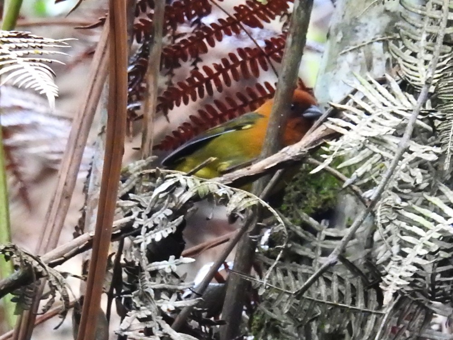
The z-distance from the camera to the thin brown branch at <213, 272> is 55.2 cm.
